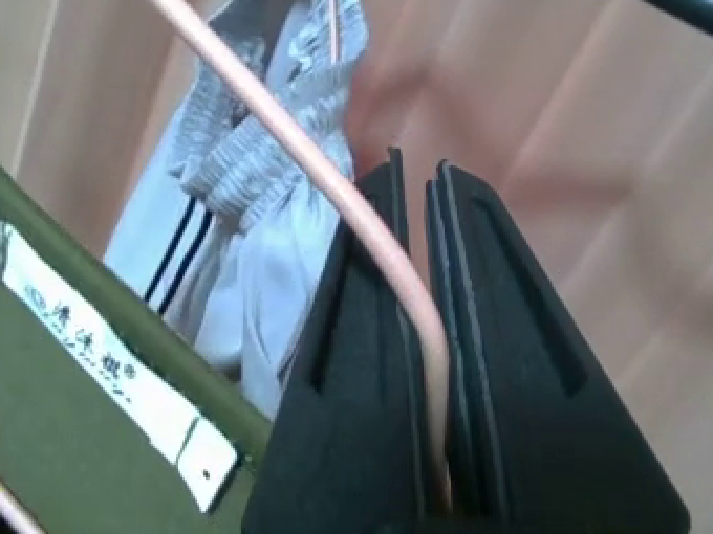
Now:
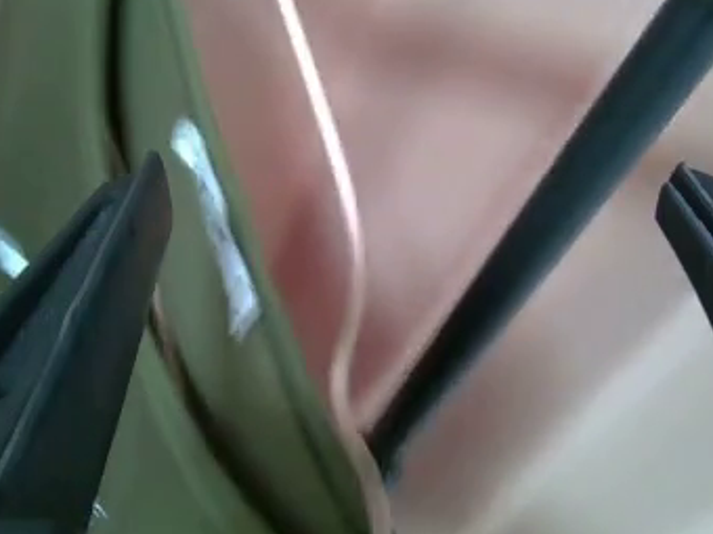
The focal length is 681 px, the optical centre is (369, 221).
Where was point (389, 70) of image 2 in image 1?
[706, 308]
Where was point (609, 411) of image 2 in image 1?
out of view
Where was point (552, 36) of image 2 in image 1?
out of view
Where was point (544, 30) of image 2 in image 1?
out of view
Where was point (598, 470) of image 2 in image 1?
out of view
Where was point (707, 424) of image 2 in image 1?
out of view
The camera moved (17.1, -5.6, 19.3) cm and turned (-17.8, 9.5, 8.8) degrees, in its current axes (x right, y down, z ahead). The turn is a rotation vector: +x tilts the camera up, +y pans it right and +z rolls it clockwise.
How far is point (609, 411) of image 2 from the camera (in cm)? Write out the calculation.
Same point in image 1: out of view, so can't triangulate
Depth ≈ 61.7 cm
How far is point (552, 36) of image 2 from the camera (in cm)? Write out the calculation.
Same point in image 1: out of view, so can't triangulate
Depth ≈ 38.2 cm
